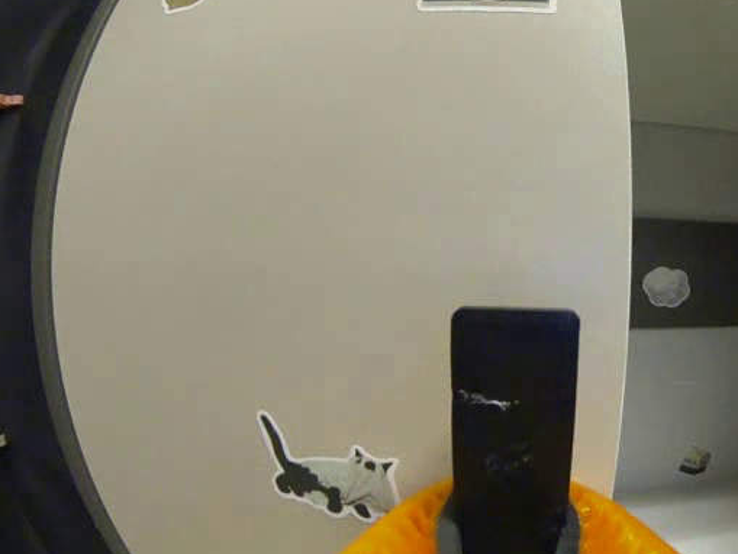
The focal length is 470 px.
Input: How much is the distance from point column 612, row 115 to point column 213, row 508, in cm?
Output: about 24.7 centimetres
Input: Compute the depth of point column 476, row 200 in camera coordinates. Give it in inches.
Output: about 5.7 inches
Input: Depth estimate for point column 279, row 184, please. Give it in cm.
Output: about 16.4 centimetres
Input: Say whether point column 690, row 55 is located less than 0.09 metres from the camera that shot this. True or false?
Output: false
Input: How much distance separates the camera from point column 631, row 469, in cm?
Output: about 40.2 centimetres
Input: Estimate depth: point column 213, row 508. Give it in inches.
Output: about 7.3 inches
